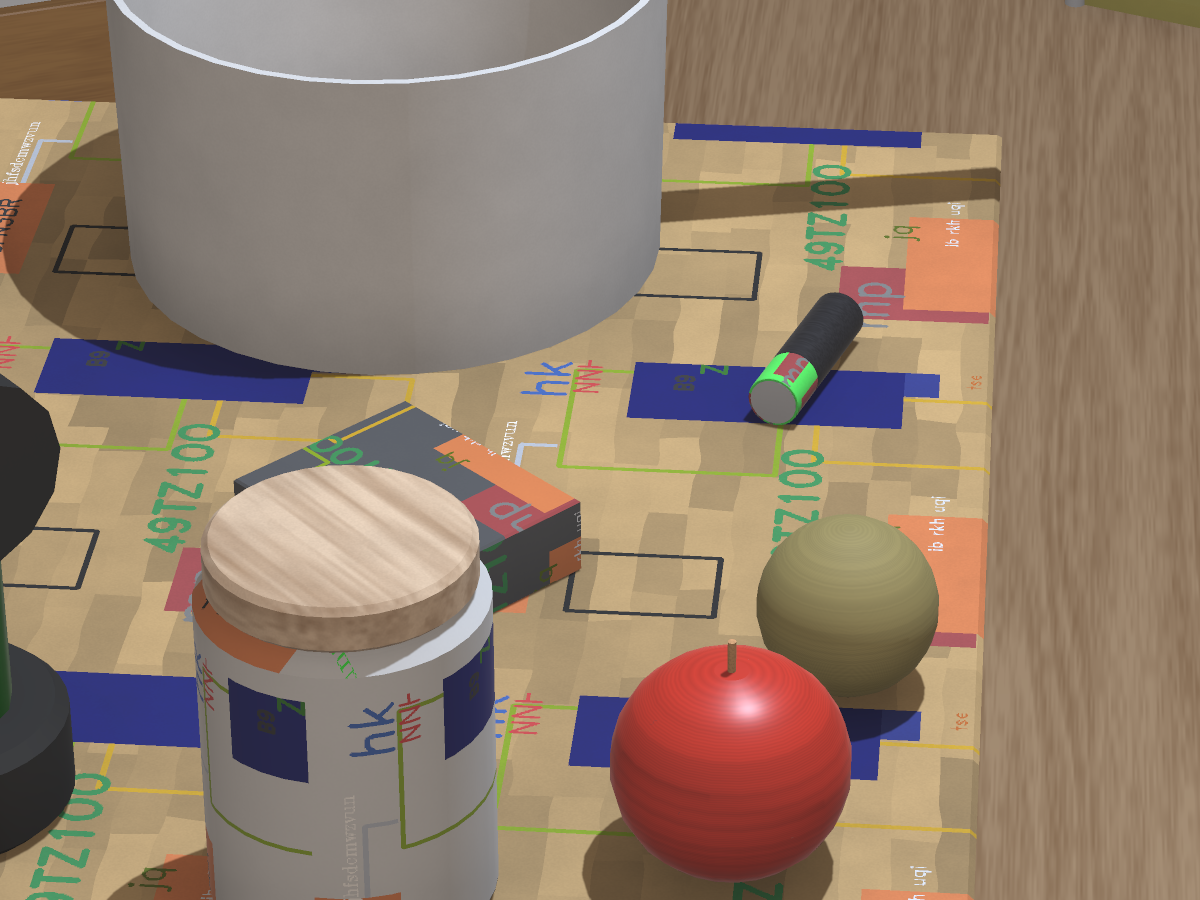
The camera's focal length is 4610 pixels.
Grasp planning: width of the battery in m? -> 0.02 metres
